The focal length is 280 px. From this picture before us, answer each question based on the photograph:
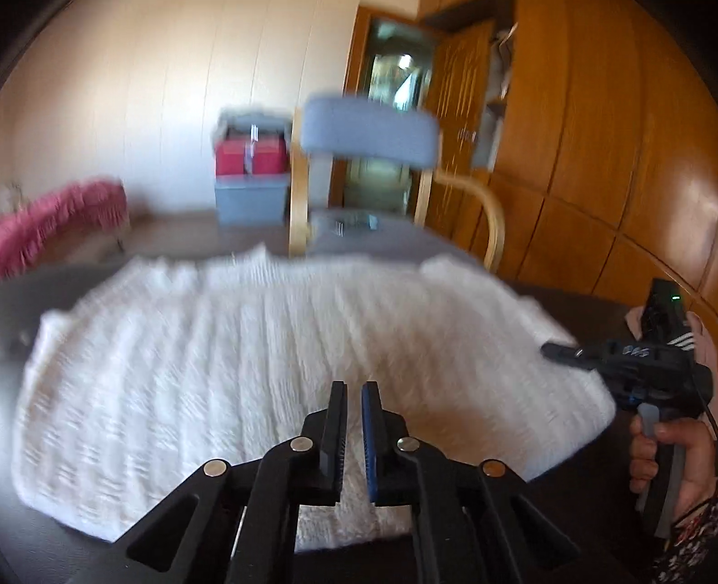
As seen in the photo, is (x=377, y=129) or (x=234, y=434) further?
(x=377, y=129)

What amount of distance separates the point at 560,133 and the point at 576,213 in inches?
14.07

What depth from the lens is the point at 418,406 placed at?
0.490 ft

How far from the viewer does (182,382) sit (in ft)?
0.441

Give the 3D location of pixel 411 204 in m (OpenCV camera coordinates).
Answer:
(0.541, -0.911, 2.774)

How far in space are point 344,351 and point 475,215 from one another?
1.531 m

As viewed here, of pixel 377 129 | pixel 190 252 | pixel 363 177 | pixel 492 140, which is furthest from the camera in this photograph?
pixel 363 177

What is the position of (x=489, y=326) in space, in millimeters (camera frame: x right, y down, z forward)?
(115, 29, 225)

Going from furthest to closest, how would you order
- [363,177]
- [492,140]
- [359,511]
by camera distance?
1. [363,177]
2. [492,140]
3. [359,511]

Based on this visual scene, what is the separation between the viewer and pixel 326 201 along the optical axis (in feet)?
8.149

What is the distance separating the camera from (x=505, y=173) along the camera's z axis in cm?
118.0

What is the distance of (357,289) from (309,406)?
130mm

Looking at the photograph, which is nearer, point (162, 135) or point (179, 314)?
point (179, 314)

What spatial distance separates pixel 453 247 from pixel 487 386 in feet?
2.188

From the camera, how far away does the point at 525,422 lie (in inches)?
5.77

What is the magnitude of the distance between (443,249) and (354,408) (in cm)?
66.5

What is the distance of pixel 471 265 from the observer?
68.1cm

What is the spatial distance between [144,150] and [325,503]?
2.770m

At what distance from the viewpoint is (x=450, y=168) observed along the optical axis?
195.7cm

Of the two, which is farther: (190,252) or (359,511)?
(190,252)

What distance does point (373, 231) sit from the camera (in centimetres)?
76.8

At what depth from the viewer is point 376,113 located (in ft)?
2.562

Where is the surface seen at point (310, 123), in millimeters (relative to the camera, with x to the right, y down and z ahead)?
(-146, -530, 750)
